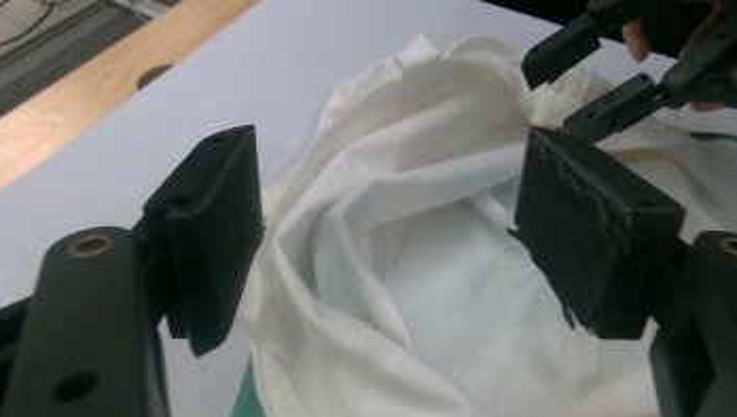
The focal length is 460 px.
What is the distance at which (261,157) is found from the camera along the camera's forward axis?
1.111 ft

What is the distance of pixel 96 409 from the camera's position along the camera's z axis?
1.89 inches

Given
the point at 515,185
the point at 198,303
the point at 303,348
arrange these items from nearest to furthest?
the point at 198,303 < the point at 303,348 < the point at 515,185

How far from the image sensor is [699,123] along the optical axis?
36.2cm

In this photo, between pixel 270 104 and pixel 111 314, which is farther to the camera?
pixel 270 104

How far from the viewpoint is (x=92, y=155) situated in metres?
0.336

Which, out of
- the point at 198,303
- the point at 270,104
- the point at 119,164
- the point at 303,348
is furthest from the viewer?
the point at 270,104

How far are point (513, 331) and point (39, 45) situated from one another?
1786mm

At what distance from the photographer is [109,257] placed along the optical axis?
0.070 metres

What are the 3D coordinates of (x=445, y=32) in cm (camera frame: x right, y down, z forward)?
(7.4, -16.8, 43.6)

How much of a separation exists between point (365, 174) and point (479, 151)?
0.271 ft

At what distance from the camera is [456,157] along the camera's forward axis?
11.03 inches

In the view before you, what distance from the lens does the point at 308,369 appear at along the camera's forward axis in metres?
0.196

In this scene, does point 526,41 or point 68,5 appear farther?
point 68,5

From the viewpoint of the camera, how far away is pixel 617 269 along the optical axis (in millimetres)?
78

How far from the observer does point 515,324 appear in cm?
26.0

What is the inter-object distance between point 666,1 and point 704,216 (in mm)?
130

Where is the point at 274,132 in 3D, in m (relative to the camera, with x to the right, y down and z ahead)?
(-0.073, -0.059, 0.354)

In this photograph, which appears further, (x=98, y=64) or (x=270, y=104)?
(x=98, y=64)

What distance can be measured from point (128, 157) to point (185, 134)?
1.75 inches

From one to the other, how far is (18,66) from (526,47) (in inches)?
63.55

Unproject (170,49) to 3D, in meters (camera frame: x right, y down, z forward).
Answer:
(-0.196, -0.158, 0.446)
